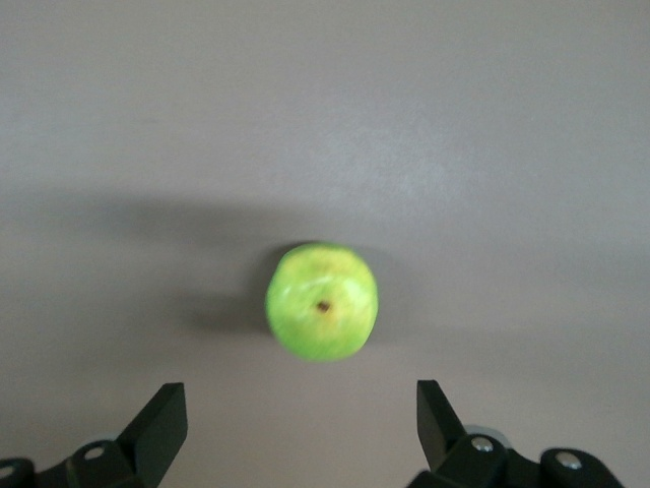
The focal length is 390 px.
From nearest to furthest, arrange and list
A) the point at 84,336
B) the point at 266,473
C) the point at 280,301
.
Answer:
the point at 280,301 → the point at 84,336 → the point at 266,473

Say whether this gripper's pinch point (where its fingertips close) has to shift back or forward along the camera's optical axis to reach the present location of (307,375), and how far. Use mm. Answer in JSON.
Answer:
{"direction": "forward", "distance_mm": 158}

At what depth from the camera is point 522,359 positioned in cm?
33.2

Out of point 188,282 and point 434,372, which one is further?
point 434,372

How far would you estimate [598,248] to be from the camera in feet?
1.058

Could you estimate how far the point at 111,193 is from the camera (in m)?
0.292

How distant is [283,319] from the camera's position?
9.63 inches

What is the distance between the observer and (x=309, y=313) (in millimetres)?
243

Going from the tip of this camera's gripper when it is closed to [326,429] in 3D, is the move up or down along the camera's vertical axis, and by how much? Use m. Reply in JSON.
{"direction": "down", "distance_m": 0.095}

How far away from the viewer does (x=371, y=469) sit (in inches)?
13.26

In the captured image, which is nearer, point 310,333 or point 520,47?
point 310,333

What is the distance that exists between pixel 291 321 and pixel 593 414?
29.4 cm

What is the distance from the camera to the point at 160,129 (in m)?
0.288

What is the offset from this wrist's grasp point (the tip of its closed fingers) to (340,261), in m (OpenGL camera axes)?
(0.019, 0.050, -0.082)

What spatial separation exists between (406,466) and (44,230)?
0.350 meters

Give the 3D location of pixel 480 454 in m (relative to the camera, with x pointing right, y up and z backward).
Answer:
(0.039, -0.054, -0.100)

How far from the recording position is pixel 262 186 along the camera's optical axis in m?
0.298

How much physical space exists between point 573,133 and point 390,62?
6.13 inches

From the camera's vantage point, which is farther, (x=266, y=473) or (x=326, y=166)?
(x=266, y=473)

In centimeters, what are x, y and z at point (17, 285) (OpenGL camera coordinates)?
(-23.6, -3.0, -29.6)

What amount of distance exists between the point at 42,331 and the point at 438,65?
366 mm

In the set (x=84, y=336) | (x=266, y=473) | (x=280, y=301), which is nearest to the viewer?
(x=280, y=301)

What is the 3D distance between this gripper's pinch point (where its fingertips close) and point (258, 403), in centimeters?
17.9

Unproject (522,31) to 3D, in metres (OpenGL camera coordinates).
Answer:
(0.148, 0.162, -0.295)

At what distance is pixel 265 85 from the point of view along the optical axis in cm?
28.8

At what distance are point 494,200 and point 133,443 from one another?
289mm

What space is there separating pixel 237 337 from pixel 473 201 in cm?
21.6
